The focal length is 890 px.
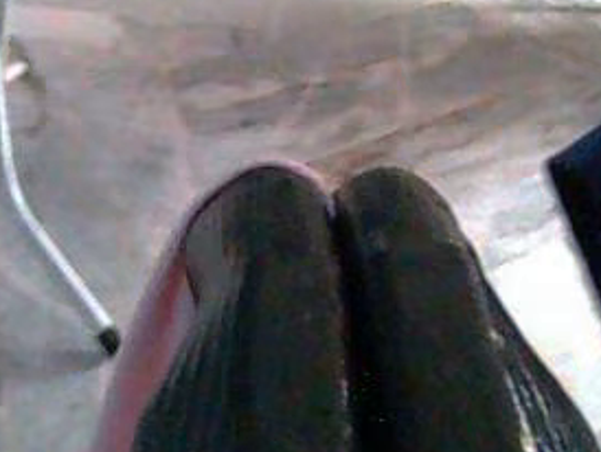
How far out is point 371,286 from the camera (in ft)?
0.240

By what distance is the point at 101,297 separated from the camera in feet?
3.463

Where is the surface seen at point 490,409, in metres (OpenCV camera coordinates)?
(0.013, 0.012, 0.062)

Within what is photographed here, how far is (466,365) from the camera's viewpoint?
64 mm

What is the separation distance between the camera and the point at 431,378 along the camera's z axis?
0.064 metres

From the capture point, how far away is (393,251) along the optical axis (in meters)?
0.076

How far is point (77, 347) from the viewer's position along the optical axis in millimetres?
996

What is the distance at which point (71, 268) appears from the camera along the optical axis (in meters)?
0.991

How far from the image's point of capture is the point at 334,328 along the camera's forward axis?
67mm

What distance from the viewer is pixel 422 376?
0.210 feet
